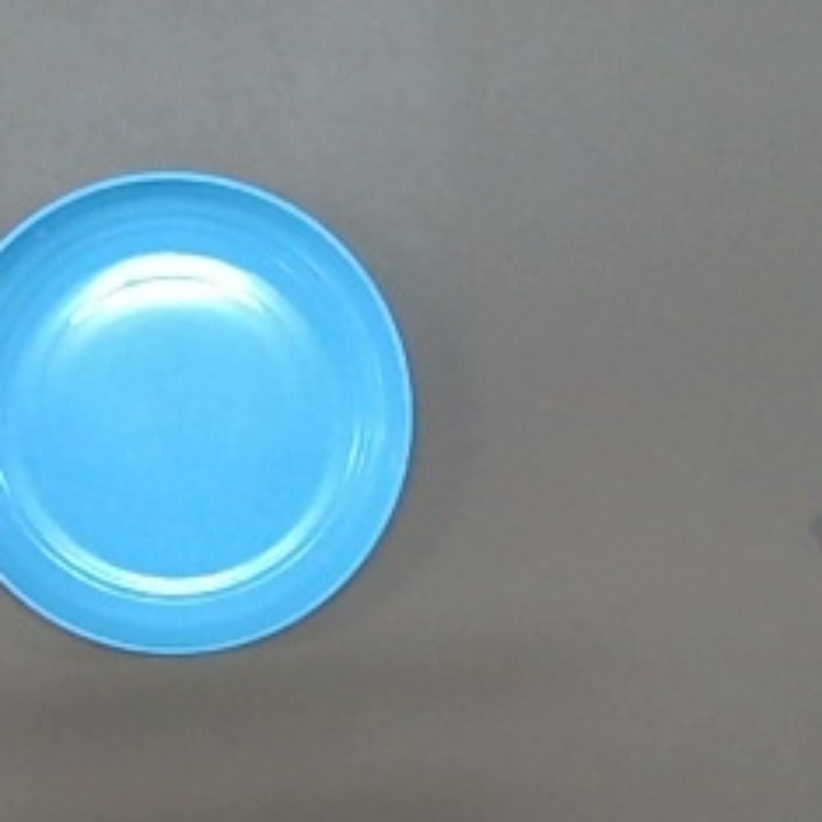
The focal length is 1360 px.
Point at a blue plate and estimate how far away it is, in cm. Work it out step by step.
Position in the image: (173, 372)
Opposite edges: (173, 176), (173, 652)
Size in the image = 652 - 176 = 476 px
True size ≈ 19.6 cm
Distance from the camera = focal length * true size / size in the image = 1360 * 19.6 / 476 = 56.0 cm
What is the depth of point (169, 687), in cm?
60.3
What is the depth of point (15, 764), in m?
0.606
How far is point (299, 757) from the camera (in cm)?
61.1
